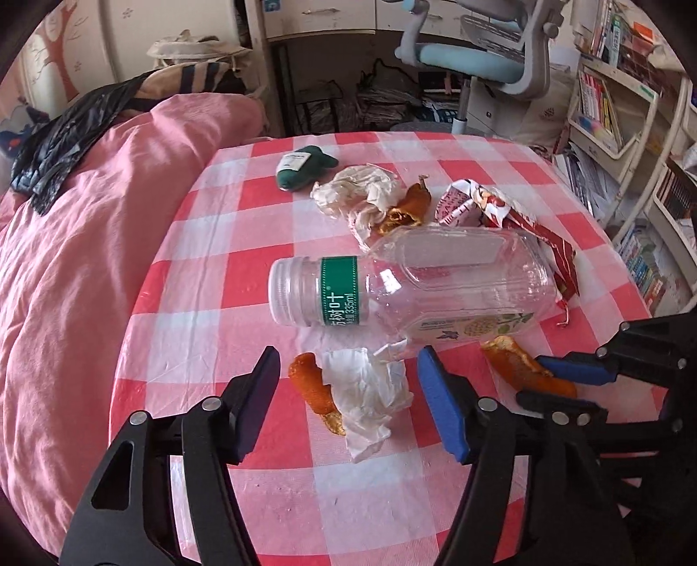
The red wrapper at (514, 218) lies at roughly fourteen centimetres from the camera.
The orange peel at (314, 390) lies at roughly twelve centimetres from the camera.
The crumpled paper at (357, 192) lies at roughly twenty centimetres from the camera.
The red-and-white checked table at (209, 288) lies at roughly eighteen centimetres from the camera.
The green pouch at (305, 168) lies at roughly twenty-four centimetres from the camera.
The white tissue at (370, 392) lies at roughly eleven centimetres from the camera.
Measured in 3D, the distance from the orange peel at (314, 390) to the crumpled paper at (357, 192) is fifteen centimetres.
